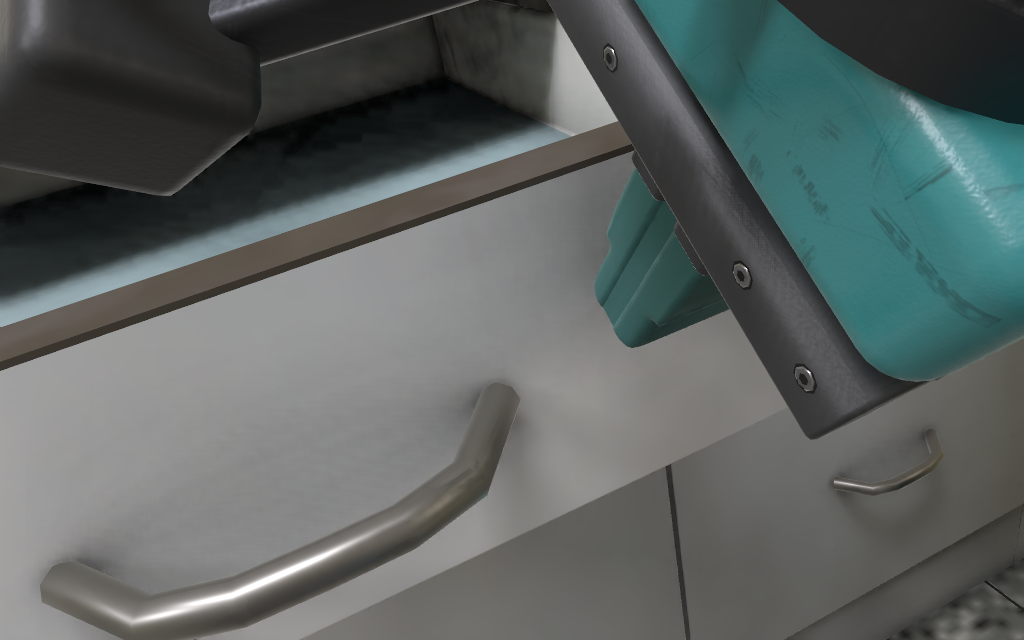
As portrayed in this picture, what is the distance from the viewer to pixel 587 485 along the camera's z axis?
0.792ft

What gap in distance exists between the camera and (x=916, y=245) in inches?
3.47

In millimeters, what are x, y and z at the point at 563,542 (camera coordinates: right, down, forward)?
(38, 165, 602)

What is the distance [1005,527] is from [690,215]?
942 mm

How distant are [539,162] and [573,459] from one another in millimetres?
87

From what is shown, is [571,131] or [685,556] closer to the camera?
[571,131]

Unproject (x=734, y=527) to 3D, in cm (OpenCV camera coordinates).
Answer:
(18.5, 17.3, 67.8)

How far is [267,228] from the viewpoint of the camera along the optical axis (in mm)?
441

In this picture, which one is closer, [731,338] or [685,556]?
[731,338]

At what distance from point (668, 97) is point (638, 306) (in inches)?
2.40

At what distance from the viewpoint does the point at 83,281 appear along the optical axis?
42.5cm

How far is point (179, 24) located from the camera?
0.251ft

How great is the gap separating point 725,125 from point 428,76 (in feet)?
1.916

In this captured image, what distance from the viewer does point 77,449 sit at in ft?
0.572

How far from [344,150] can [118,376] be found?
38.9cm

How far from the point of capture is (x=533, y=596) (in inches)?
24.10

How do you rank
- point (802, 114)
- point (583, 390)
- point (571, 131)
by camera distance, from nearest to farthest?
1. point (802, 114)
2. point (583, 390)
3. point (571, 131)

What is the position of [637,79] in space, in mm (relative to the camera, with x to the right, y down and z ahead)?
(20, -39, 130)

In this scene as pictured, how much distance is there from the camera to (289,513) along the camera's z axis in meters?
0.203

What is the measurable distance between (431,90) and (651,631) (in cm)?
48.1

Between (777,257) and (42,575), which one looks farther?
(42,575)

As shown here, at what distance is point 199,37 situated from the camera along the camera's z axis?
0.078 m

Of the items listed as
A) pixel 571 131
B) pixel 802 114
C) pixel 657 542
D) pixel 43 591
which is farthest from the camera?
pixel 657 542
